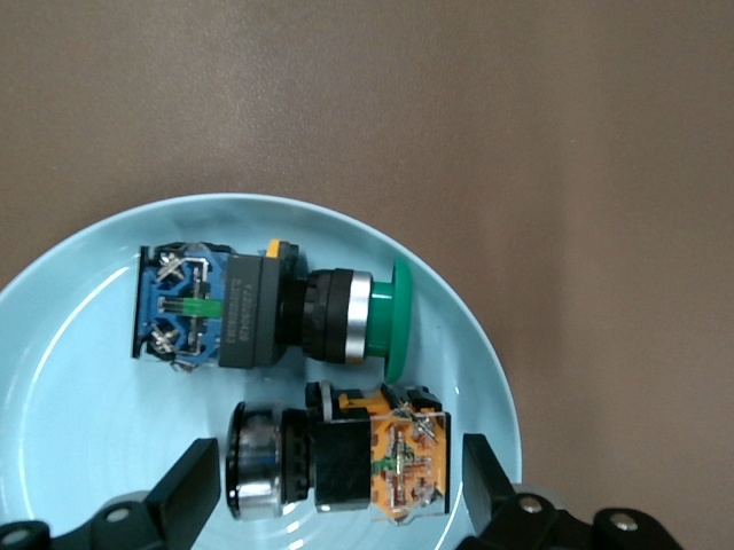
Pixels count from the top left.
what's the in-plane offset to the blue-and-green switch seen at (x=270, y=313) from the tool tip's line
The lateral and vertical move bringing the gripper in line with the blue-and-green switch seen at (x=270, y=313) is 0.7 inches left and 2.2 inches up.

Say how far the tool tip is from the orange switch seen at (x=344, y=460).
The orange switch seen at (x=344, y=460) lies roughly 1.4 inches from the fingertips.

